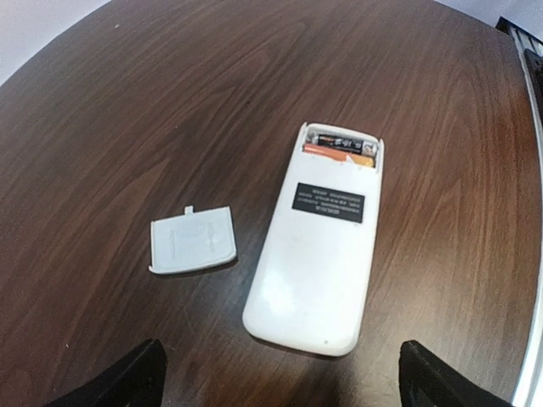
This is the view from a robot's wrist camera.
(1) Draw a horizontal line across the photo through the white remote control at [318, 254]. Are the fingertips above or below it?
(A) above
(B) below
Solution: B
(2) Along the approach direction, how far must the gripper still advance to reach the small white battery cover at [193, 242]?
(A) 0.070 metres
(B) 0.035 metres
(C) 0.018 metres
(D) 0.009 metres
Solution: A
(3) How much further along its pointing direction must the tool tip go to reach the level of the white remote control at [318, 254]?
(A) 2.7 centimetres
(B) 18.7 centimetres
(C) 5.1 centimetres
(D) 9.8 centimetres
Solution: C
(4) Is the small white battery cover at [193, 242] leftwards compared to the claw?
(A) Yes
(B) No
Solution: A
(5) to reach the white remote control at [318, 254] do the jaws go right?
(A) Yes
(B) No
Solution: A
